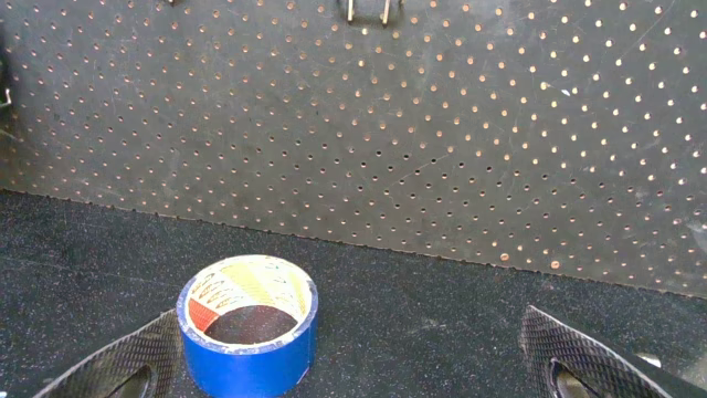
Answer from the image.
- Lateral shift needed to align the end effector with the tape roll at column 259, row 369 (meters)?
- 0.057 meters to the left.
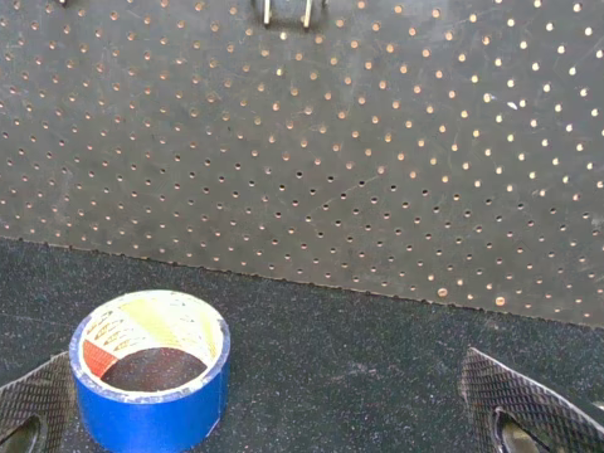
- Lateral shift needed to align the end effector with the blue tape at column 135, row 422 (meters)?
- 0.070 meters to the left.
